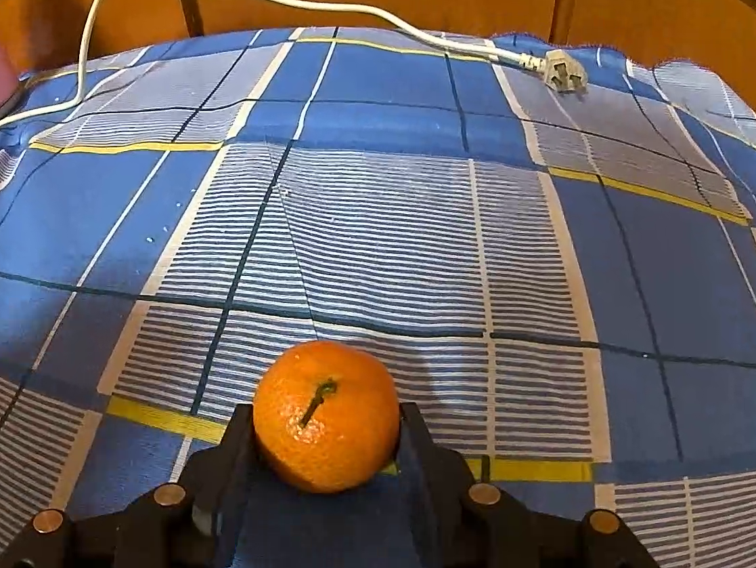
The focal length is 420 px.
Can I get the width of the orange mandarin at pixel (327, 418)?
A. 3.8 cm B. 8.3 cm C. 0.8 cm D. 1.7 cm
=> A
Depth to the orange mandarin at pixel (327, 418), please.
A. 4.4 cm B. 9.6 cm C. 2.9 cm D. 6.5 cm
=> B
